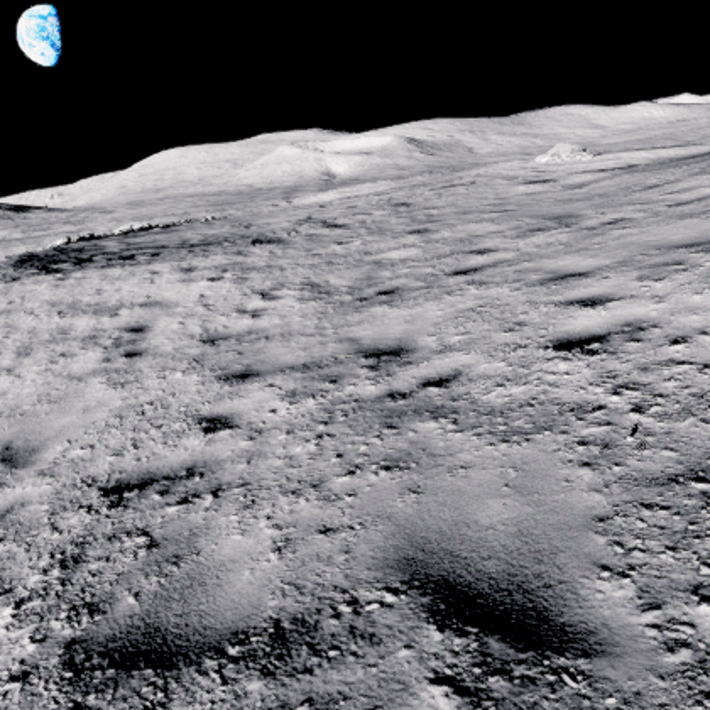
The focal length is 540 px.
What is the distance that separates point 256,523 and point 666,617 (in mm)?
2478

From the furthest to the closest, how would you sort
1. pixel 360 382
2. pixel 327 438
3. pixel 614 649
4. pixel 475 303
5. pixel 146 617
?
pixel 475 303, pixel 360 382, pixel 327 438, pixel 146 617, pixel 614 649

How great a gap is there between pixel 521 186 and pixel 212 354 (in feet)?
38.8

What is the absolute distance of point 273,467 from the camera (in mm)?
4506

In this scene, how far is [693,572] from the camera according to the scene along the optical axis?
2276 millimetres

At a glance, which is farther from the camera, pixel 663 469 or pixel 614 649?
pixel 663 469

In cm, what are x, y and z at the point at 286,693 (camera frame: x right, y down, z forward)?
(-25, 135, 241)

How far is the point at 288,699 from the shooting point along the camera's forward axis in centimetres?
238

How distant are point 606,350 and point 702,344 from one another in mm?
764

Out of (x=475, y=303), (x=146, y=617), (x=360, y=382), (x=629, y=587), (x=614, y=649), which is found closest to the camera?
(x=614, y=649)

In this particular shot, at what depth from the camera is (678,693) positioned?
6.06ft

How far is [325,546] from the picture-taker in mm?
3268

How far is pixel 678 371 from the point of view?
3904mm

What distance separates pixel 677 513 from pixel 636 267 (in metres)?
4.35

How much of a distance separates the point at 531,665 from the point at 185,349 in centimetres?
752

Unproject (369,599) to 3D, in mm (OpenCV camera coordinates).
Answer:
(90, 1149, 2749)

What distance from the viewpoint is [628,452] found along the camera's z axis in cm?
325

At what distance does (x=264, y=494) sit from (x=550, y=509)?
2056mm

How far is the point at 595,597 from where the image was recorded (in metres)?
2.32

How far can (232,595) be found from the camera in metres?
3.13

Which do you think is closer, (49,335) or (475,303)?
(475,303)

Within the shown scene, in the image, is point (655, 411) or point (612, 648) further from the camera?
point (655, 411)

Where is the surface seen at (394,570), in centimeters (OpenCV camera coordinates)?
(22, 107, 288)
